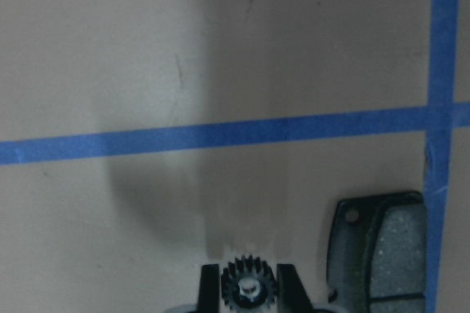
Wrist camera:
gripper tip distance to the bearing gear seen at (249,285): 0.4 in.
